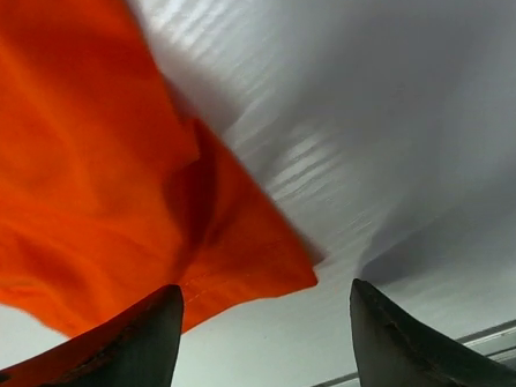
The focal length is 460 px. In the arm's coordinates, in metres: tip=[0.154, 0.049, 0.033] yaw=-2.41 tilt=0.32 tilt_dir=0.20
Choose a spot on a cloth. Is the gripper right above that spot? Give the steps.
Cloth: at (67, 195)
Spot straight below the gripper: (273, 273)
Offset right in the image ≈ -0.062 m
Offset up in the image ≈ 0.029 m
Image right, in the arm's axes = (cos(yaw), sin(yaw)) = (cos(-2.41), sin(-2.41)) = (-0.744, -0.668)
Image up, in the arm's axes = (-sin(yaw), cos(yaw)) = (0.668, -0.744)
Move = offset right · image right + offset up · image up = -0.062 · (-0.744, -0.668) + 0.029 · (0.668, -0.744) = (0.066, 0.020) m
New position = tip + move = (0.154, 0.049) + (0.066, 0.020) = (0.220, 0.069) m
Length of the move = √(0.066² + 0.020²) = 0.069 m
Lined up (within 0.02 m)? 0.069 ≥ 0.02, so no
